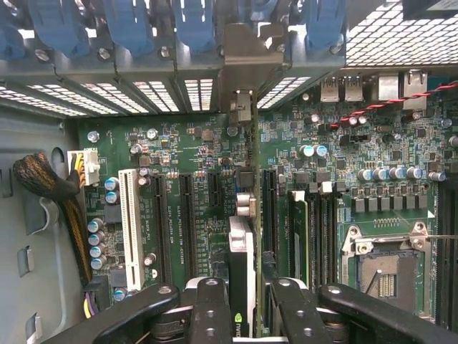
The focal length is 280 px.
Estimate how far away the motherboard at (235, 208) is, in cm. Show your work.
Real size ≈ 27.5 cm
Edges: (86, 208), (436, 208)
Apparent size = 436 - 86 = 350 px
Distance from the camera = focal length · real size / apparent size = 280 · 27.5 / 350 = 22.0 cm
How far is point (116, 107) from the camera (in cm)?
16.8
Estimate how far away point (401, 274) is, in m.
0.227
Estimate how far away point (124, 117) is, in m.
0.204
